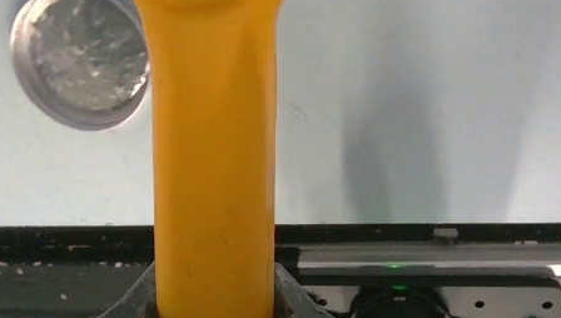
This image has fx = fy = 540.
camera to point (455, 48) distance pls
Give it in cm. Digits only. 30.4
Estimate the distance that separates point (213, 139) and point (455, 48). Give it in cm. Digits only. 24.1
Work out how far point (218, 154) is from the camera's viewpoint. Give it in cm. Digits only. 9.4
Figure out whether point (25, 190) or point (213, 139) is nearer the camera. point (213, 139)
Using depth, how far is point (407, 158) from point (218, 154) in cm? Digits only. 25.3
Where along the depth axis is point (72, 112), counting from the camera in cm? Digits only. 33.3
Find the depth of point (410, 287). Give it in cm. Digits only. 35.9
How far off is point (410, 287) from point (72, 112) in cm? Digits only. 24.6
